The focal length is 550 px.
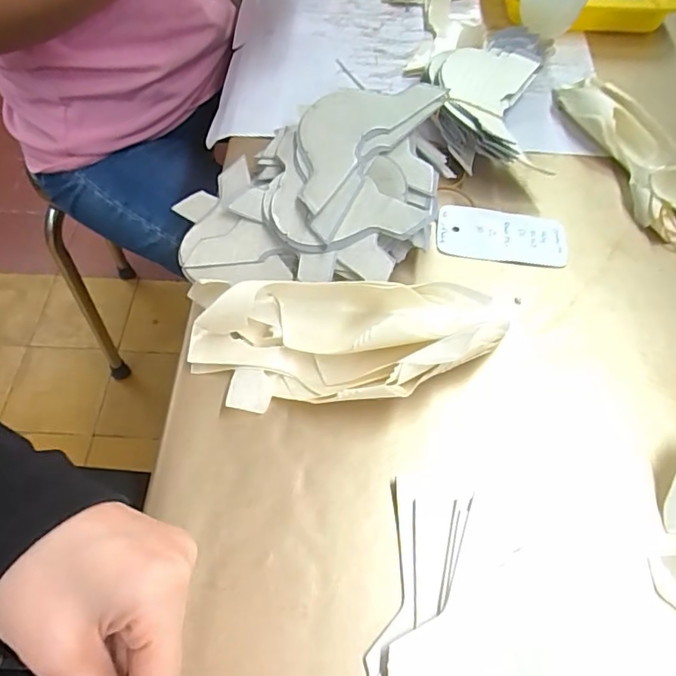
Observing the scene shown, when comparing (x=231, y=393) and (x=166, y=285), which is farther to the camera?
(x=166, y=285)

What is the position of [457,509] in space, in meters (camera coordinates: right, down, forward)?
(0.071, 0.102, 0.327)

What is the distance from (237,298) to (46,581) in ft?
0.67

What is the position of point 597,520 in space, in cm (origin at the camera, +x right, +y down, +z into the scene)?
(15.5, 10.9, 32.8)

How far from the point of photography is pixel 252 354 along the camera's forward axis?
0.38 m

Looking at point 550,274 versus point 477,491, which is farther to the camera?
point 550,274

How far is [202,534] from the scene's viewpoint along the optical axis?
32.8 centimetres

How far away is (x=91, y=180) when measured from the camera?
641 mm

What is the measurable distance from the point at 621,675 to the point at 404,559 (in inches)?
4.97

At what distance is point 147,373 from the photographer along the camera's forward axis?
1.13 meters

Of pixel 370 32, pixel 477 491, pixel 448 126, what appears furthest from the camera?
pixel 370 32

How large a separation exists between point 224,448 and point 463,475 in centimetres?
15.2

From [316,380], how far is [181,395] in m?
0.09

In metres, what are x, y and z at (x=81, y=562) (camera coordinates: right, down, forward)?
(-0.093, 0.082, 0.199)

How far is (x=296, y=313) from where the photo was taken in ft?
1.24

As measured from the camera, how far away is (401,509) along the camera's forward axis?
33.2 centimetres

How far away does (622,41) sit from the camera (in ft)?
1.87

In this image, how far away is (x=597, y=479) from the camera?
0.34 m

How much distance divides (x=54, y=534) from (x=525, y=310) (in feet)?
1.08

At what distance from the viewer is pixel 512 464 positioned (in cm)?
34.2

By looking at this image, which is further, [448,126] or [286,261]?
[448,126]

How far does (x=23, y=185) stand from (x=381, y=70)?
44.34 inches

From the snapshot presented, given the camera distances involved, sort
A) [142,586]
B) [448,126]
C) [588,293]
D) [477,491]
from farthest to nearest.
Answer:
[448,126] > [588,293] > [477,491] > [142,586]
